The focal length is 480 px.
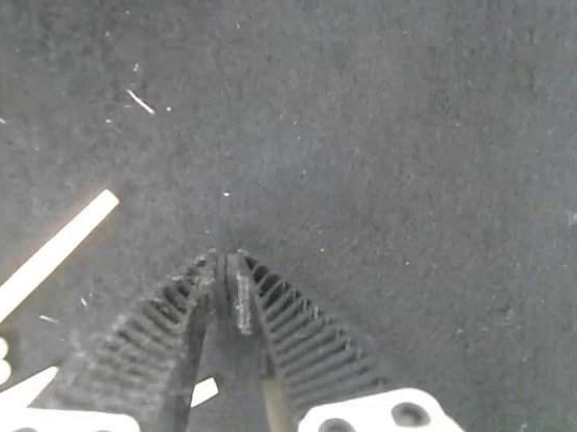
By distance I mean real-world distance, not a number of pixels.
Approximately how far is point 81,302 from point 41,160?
3.8 centimetres

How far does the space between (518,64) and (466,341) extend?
86 mm

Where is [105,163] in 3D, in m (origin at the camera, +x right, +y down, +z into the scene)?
(-0.047, -0.014, 0.122)

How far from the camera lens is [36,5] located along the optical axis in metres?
0.115

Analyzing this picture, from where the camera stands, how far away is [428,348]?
149 millimetres

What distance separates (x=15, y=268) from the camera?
11.9 centimetres

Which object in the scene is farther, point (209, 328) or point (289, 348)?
point (209, 328)

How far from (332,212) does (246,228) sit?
25 millimetres

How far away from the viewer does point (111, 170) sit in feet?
0.401

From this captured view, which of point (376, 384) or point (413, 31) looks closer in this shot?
point (376, 384)

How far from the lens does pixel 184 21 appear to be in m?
0.123

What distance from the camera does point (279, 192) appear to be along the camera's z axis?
0.134m

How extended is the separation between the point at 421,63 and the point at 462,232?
0.052m

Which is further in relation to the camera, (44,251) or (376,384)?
(44,251)

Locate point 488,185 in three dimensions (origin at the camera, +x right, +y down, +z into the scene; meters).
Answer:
(0.061, -0.009, 0.149)

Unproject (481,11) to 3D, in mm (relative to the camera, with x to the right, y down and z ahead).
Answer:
(57, -61, 143)

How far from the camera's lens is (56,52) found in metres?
0.117

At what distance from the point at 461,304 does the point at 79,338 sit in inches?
4.37

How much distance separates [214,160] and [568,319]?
0.125m

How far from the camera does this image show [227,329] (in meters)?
0.128

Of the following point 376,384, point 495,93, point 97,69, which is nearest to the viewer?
point 376,384

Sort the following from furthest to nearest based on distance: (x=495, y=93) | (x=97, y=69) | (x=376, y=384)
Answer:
(x=495, y=93) > (x=97, y=69) > (x=376, y=384)

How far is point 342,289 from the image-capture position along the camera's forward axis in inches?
5.55
